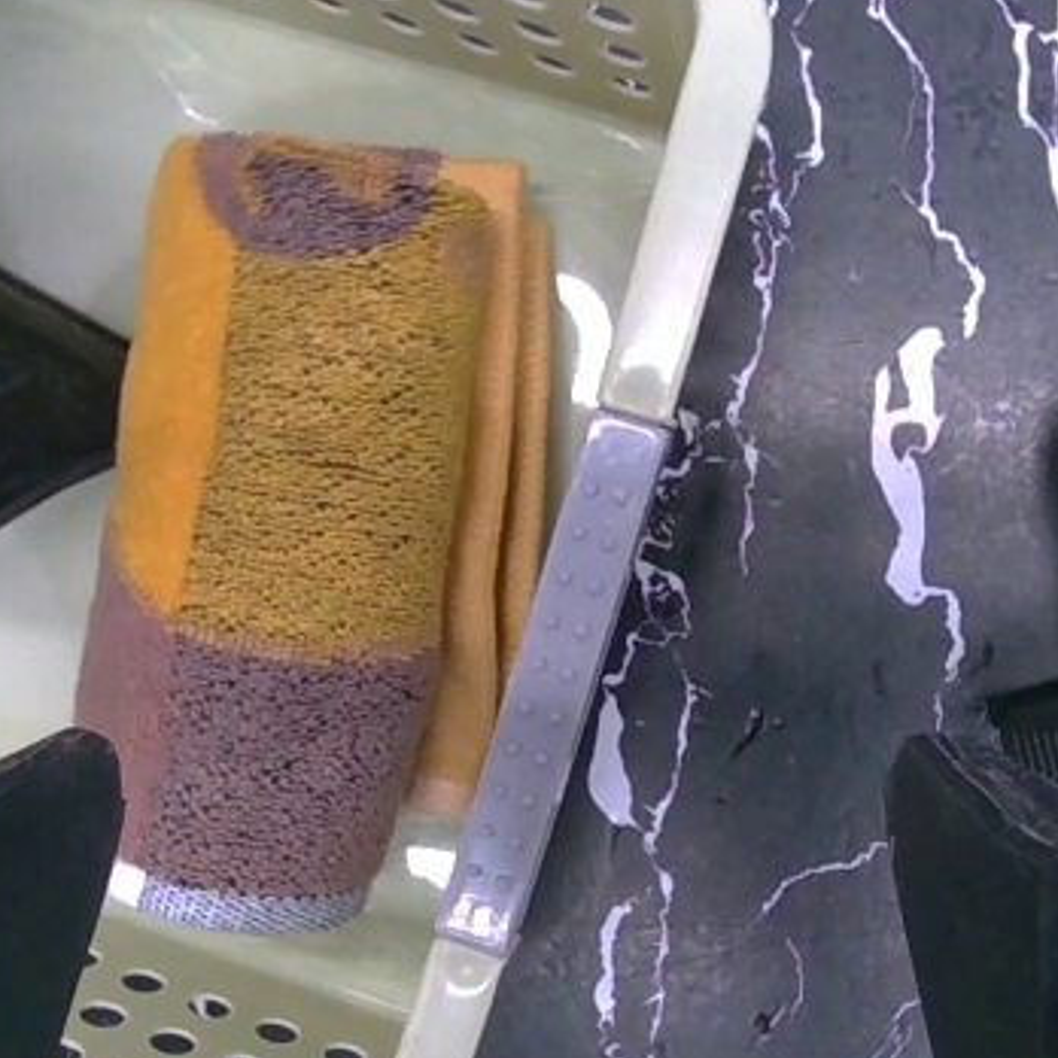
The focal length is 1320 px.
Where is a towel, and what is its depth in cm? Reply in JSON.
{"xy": [317, 463], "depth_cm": 21.5}
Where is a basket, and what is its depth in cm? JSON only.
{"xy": [10, 16], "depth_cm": 27.3}
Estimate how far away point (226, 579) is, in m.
0.216
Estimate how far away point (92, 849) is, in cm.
14.1
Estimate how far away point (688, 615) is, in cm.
26.3
